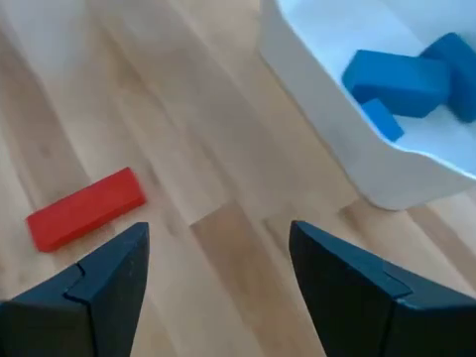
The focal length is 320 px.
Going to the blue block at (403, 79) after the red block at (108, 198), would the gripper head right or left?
Right
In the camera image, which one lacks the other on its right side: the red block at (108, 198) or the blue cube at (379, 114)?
The blue cube
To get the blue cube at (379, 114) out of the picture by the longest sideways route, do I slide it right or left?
Left
